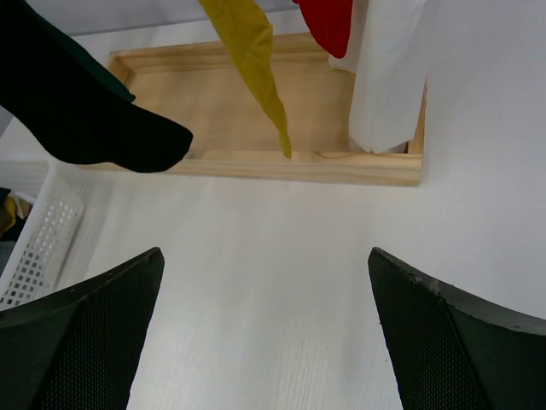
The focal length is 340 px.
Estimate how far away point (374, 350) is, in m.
0.354
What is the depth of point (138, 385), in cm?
40.9
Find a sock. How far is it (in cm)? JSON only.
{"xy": [78, 120], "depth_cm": 32.6}
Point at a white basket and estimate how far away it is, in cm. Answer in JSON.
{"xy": [31, 272], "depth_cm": 45.5}
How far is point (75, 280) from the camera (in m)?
0.503
